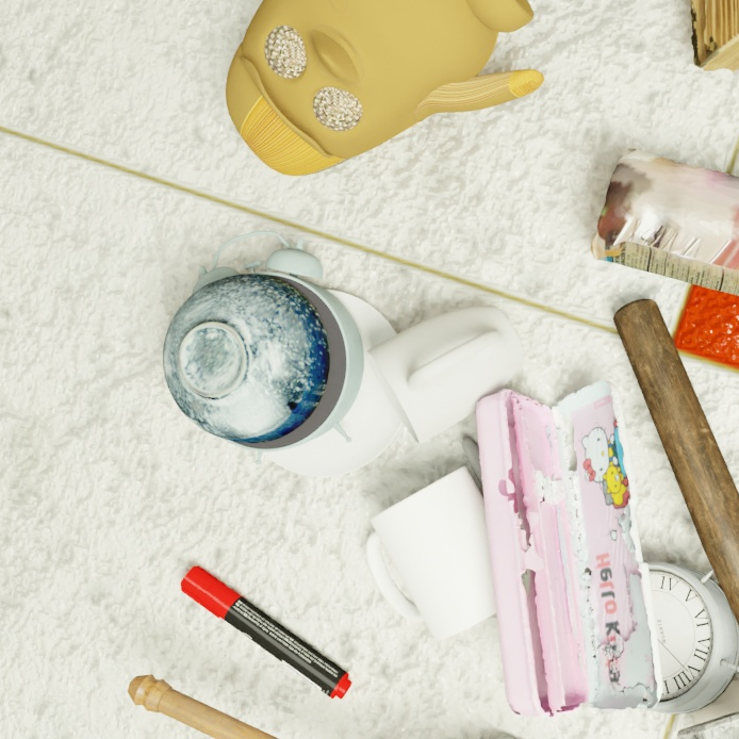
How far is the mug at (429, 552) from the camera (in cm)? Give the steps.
Edges: (407, 496), (477, 625)
Actual size ≈ 9.9 cm
Size in the image = √((477 - 407)² + (625 - 496)²) = 147 px
Focal length ≈ 980 px
Depth = focal length × actual size / size in the image = 980 × 9.9 / 147 = 66.0 cm
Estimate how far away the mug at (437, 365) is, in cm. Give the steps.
Edges: (394, 397), (515, 333)
Actual size ≈ 8.9 cm
Size in the image = √((515 - 394)² + (397 - 333)²) = 137 px
Depth = focal length × actual size / size in the image = 980 × 8.9 / 137 = 63.7 cm
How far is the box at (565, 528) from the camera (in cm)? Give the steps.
Edges: (512, 390), (552, 715)
Actual size ≈ 20.4 cm
Size in the image = √((552 - 512)² + (715 - 390)²) = 327 px
Depth = focal length × actual size / size in the image = 980 × 20.4 / 327 = 61.1 cm
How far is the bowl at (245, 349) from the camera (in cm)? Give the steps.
Edges: (247, 274), (247, 444)
Actual size ≈ 11.0 cm
Size in the image = 444 - 274 = 170 px
Depth = focal length × actual size / size in the image = 980 × 11.0 / 170 = 63.4 cm
